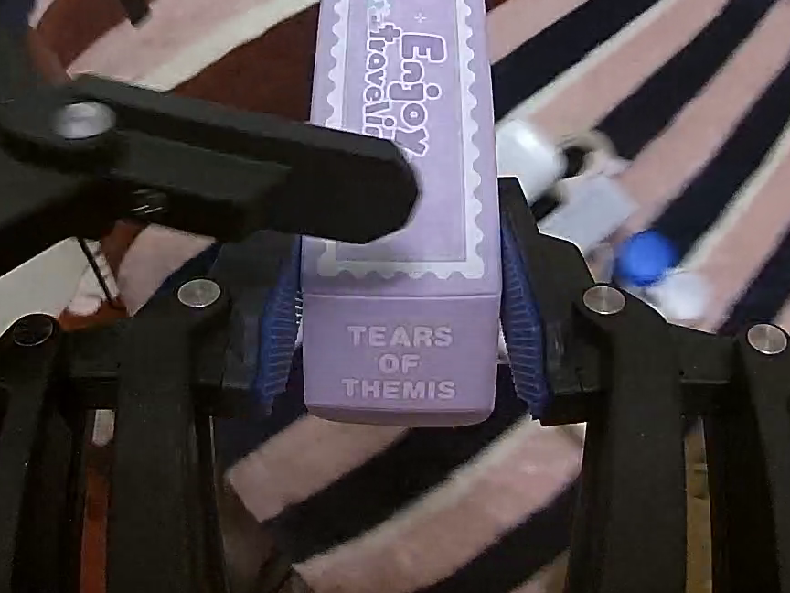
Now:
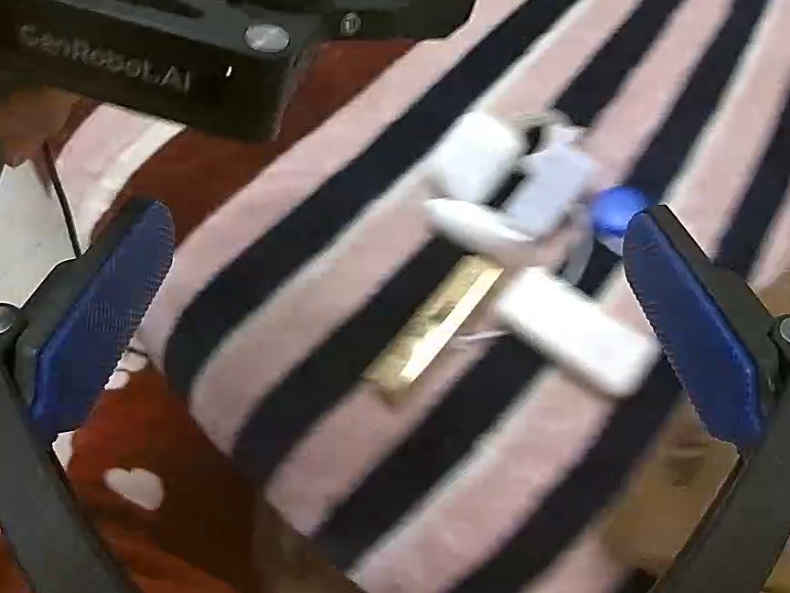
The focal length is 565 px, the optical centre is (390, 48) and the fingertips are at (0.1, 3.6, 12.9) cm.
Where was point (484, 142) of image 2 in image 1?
[521, 155]
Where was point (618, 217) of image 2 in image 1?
[644, 266]
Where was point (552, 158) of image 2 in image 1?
[590, 189]
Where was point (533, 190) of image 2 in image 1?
[564, 220]
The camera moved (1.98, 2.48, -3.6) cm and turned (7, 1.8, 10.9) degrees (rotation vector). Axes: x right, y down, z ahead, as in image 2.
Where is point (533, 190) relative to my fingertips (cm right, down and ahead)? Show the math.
In image 1: (564, 220)
Lens distortion: large, but it mostly cancels out here
With the camera's turn undone = (564, 220) rotated by (-7, -1.8, -10.9) degrees = (589, 260)
Parallax in y = 260 - 190 = 70 px
Pixels from centre = 260 - 48 = 212 px
Depth = (focal length * move down - pixels from centre * move ahead) / parallax = (565 * 2.48 - 212 * (-3.6)) / 70 = (1401.2 - (-763.2)) / 70 = 2164.4 / 70 = 30.9 cm
Right of the camera ≈ 8.2 cm
Down from the camera ≈ 8.1 cm
Offset = (right, down, depth) - fingertips = (8.2, 8.1, 30.9) - (0.1, 3.6, 12.9) = (8.1, 4.5, 18.0) cm
Would closing now pinch that exact spot? no
